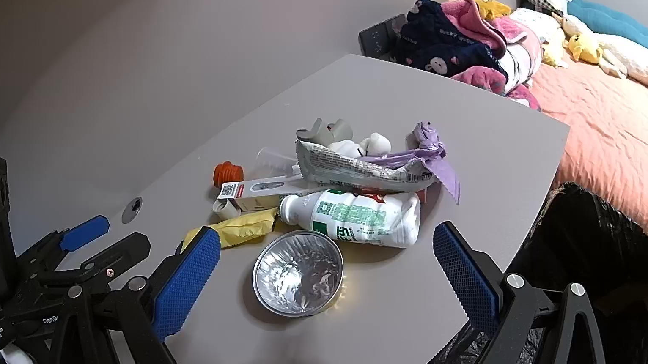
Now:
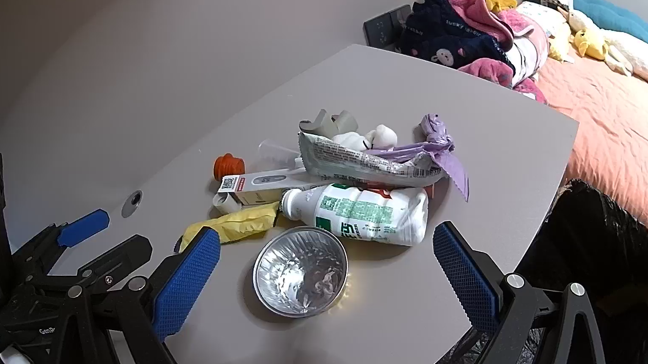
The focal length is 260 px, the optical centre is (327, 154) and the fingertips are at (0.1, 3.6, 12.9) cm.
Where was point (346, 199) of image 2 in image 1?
[341, 204]
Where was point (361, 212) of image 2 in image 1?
[356, 216]
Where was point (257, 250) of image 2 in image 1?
[256, 254]
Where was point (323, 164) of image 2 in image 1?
[319, 171]
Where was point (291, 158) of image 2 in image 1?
[288, 165]
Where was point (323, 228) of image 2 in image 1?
[320, 232]
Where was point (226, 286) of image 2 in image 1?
[226, 288]
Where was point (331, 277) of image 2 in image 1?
[328, 279]
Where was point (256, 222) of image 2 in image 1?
[255, 226]
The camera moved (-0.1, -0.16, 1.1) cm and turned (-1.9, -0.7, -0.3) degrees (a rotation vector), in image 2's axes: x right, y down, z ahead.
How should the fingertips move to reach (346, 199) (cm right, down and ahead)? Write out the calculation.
Same point in image 1: (341, 204)
Lens distortion: small
Corrected for the turn = (341, 204) rotated by (1.9, 0.7, 0.3) degrees = (344, 195)
Shift in y = 195 - 199 = -4 px, too small to triangulate
Depth by eye: about 22.2 cm
Right of the camera = (x - centre x) * depth / focal length = (346 - 327) * 22.2 / 260 = 1.6 cm
Down from the camera = (y - centre y) * depth / focal length = (199 - 154) * 22.2 / 260 = 3.8 cm
Offset = (right, down, depth) - fingertips = (1.6, 3.8, 22.2) - (0.1, 3.6, 12.9) = (1.5, 0.2, 9.3) cm
Between the fingers? no
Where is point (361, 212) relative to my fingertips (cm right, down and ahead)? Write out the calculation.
Same point in image 1: (356, 216)
Lens distortion: small
Corrected for the turn = (356, 216) rotated by (1.9, 0.7, 0.3) degrees = (359, 207)
Shift in y = 207 - 212 = -5 px, too small to triangulate
Depth by eye: about 20.8 cm
Right of the camera: about 2.8 cm
Down from the camera: about 4.8 cm
Offset = (right, down, depth) - fingertips = (2.8, 4.8, 20.8) - (0.1, 3.6, 12.9) = (2.7, 1.2, 7.9) cm
Between the fingers? no
